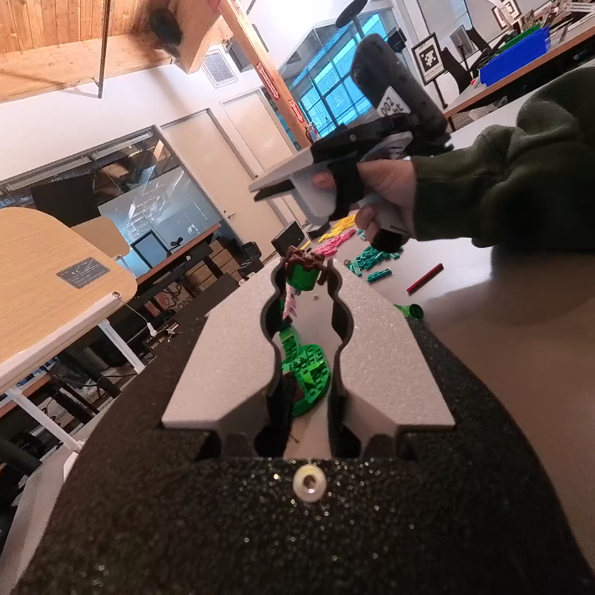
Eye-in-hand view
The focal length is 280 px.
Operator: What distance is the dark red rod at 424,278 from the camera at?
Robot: 28.3 cm
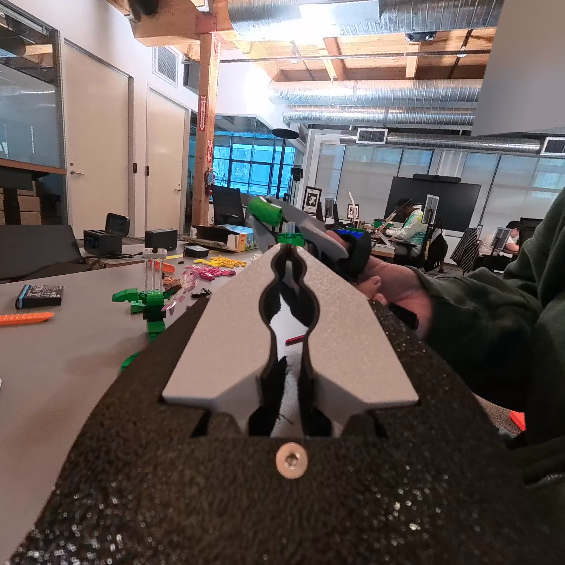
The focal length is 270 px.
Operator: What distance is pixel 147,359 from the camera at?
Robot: 7.5 cm
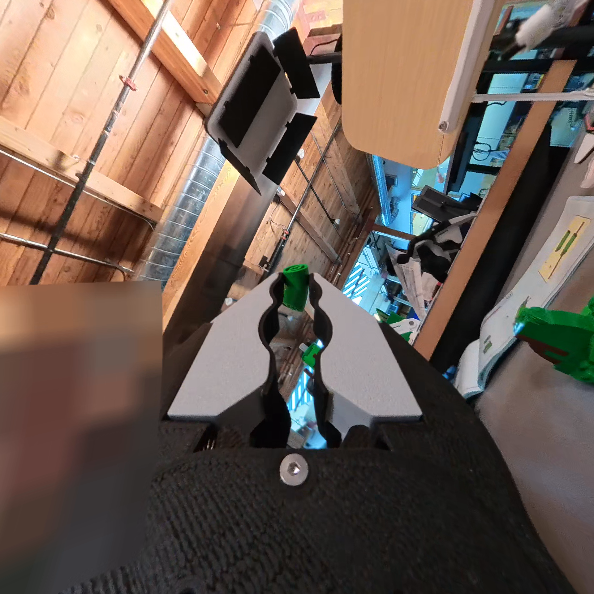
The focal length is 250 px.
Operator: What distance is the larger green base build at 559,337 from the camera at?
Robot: 13.4 cm
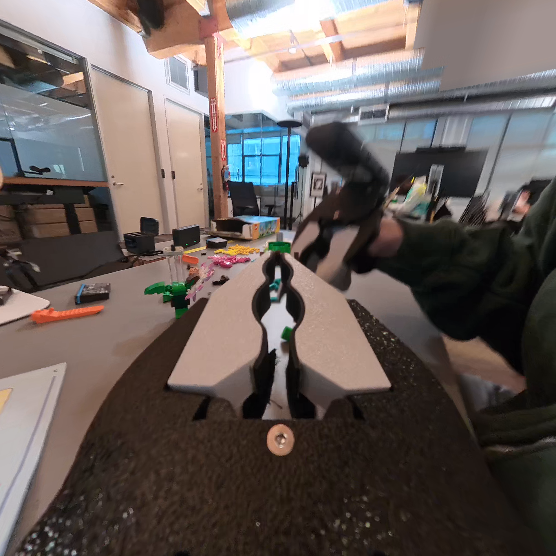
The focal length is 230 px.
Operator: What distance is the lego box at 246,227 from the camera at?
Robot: 84.3 cm
